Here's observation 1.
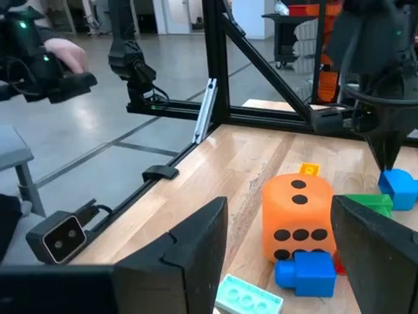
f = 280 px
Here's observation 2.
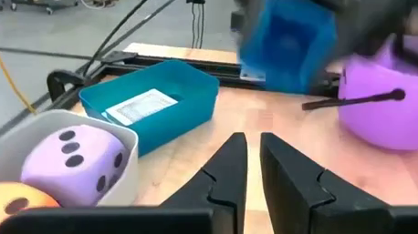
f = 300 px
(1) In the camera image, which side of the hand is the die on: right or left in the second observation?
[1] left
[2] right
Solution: [1] left
